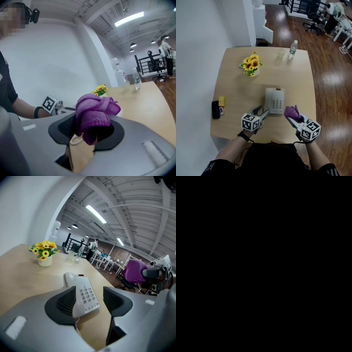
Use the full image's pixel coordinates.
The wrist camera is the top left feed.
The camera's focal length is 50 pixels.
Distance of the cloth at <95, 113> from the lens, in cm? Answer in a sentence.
From the lens, the cloth at <95, 113> is about 7.0 cm away.
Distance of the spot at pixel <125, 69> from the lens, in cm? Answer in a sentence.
From the lens, the spot at pixel <125, 69> is about 423.5 cm away.
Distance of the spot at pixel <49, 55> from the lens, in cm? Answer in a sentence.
From the lens, the spot at pixel <49, 55> is about 58.7 cm away.
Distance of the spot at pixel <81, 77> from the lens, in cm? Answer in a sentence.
From the lens, the spot at pixel <81, 77> is about 94.9 cm away.
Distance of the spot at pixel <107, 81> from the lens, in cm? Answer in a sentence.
From the lens, the spot at pixel <107, 81> is about 120.1 cm away.
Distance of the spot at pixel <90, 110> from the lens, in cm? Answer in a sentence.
From the lens, the spot at pixel <90, 110> is about 7.6 cm away.
